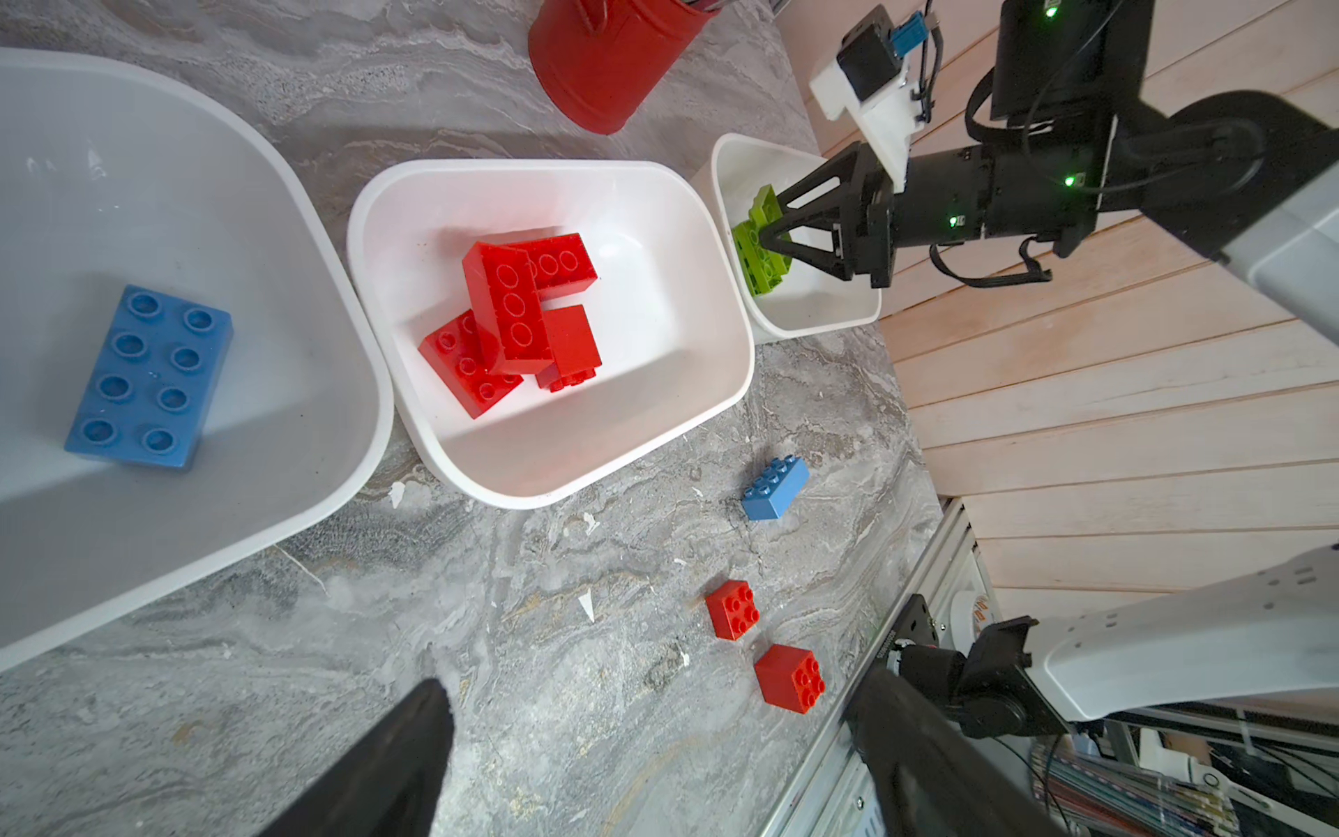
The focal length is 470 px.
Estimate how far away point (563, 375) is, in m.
0.281
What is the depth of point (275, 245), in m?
0.208
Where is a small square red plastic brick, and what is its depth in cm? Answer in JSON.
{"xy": [792, 684], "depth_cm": 35.3}
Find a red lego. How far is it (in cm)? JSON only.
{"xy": [448, 347], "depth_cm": 25.3}
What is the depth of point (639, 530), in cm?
33.5
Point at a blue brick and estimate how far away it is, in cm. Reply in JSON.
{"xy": [164, 347], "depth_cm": 18.5}
